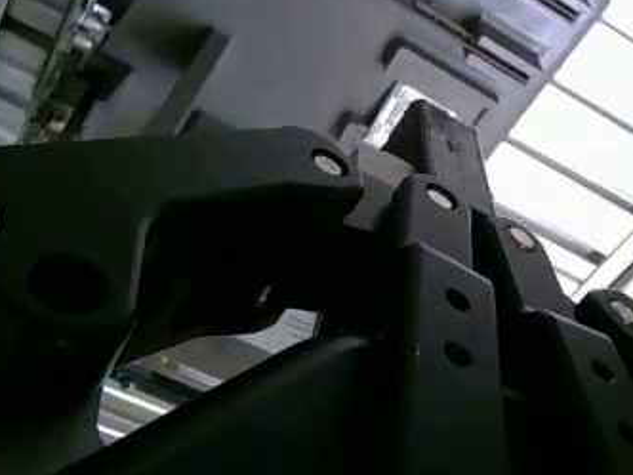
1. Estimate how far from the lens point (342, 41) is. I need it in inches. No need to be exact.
The distance between the lens and point (342, 41) is 14 in.
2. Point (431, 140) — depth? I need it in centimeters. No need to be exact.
Point (431, 140) is at a depth of 14 cm.
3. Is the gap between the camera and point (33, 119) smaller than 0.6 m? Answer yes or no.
yes
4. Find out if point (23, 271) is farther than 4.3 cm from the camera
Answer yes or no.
yes
